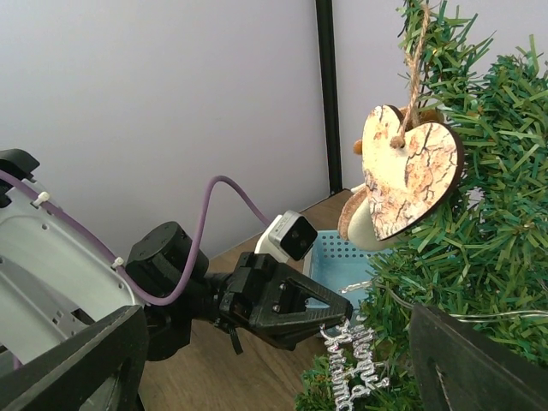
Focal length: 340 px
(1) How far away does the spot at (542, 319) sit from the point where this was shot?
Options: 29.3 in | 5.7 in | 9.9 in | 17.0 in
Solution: 5.7 in
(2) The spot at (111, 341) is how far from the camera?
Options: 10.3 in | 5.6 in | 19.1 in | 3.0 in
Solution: 3.0 in
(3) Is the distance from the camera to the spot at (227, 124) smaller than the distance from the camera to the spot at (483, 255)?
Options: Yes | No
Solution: No
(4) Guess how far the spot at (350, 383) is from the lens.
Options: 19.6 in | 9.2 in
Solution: 9.2 in
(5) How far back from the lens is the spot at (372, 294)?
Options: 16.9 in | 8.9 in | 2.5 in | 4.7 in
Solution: 8.9 in
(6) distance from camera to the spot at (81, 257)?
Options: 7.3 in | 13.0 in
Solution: 13.0 in
